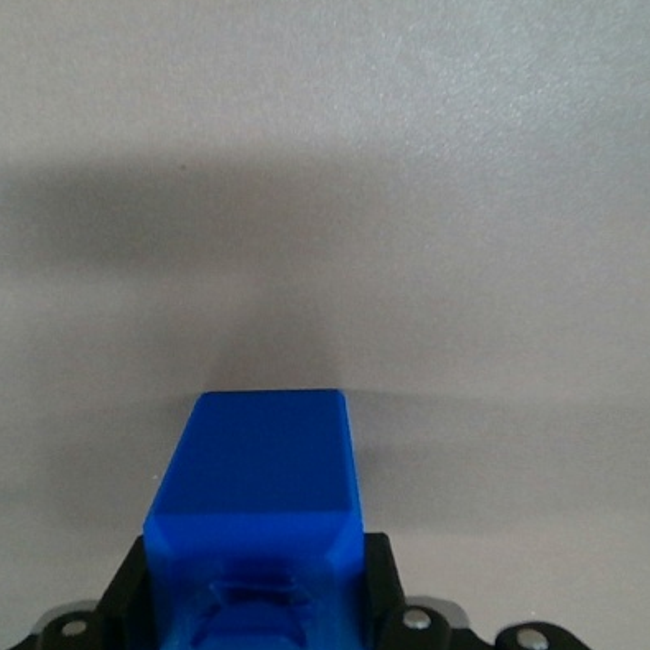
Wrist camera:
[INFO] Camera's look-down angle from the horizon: 74 deg
